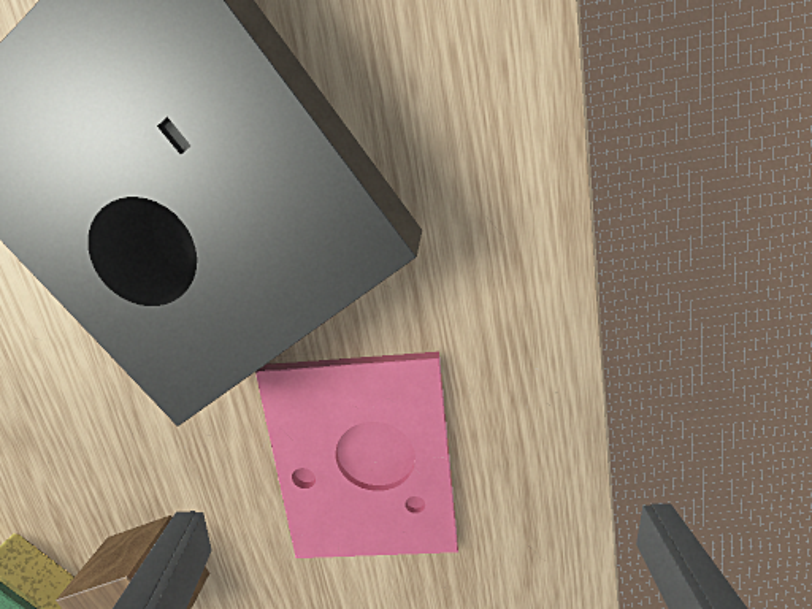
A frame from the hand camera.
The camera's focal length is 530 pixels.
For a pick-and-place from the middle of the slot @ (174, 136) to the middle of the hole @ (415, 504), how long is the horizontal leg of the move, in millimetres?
243
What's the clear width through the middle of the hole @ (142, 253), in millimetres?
50
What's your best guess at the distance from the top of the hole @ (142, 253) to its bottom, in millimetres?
55
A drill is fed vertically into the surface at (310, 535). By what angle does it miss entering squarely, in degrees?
0
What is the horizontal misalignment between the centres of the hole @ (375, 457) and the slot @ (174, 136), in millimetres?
202
